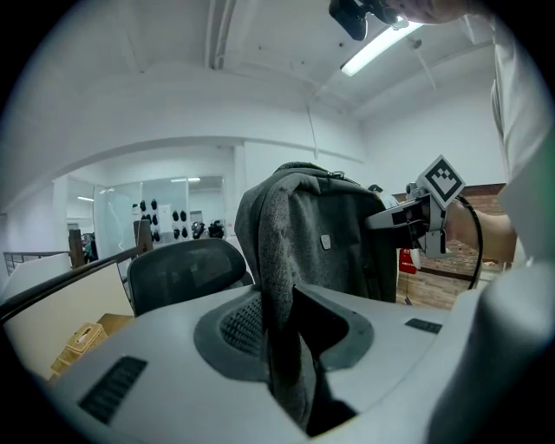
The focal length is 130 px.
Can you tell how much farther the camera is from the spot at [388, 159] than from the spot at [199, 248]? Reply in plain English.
Behind the spot at [199, 248], at a greater camera distance, sits the spot at [388, 159], by 1.60 meters.
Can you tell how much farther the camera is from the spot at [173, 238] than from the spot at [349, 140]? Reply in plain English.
Behind the spot at [349, 140], at a greater camera distance, sits the spot at [173, 238], by 0.60 meters.
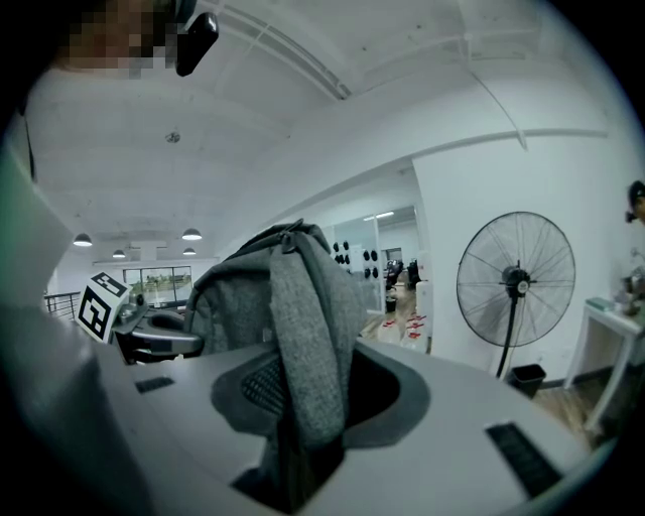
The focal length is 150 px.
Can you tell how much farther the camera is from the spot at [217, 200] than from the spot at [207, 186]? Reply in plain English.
Behind the spot at [207, 186], at a greater camera distance, sits the spot at [217, 200], by 0.65 meters.
